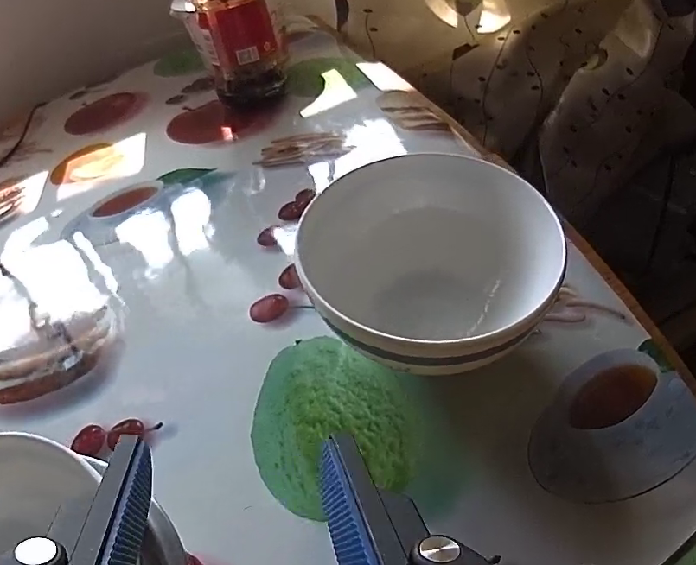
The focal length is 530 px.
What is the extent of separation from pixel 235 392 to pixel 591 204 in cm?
45.4

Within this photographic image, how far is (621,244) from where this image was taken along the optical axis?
1.999 ft

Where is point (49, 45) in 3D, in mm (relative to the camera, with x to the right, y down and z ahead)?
(-352, -305, 538)

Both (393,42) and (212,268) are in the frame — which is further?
(393,42)

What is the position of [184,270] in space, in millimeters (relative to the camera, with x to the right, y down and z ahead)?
(-96, -7, 302)

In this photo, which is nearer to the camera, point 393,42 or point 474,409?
point 474,409

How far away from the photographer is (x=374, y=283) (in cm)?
25.1

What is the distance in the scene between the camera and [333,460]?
104 mm

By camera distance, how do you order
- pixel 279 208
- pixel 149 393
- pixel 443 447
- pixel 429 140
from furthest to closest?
pixel 429 140, pixel 279 208, pixel 149 393, pixel 443 447

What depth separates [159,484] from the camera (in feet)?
0.685

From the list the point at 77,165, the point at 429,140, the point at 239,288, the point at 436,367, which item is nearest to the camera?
the point at 436,367

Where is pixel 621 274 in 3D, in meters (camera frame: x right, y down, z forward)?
(0.363, -0.015, 0.634)

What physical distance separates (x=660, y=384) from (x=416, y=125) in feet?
0.809

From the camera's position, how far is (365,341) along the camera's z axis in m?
0.187

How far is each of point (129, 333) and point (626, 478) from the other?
0.259 meters

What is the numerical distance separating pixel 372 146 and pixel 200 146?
0.141m

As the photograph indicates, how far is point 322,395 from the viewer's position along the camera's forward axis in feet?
0.771

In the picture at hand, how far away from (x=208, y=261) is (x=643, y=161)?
0.561 metres

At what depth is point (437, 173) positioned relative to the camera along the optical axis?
24.6 centimetres

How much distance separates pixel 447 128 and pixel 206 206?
0.598ft

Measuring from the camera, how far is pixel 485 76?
0.513 meters

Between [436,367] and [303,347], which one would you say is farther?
[303,347]

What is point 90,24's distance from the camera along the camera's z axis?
1.782ft
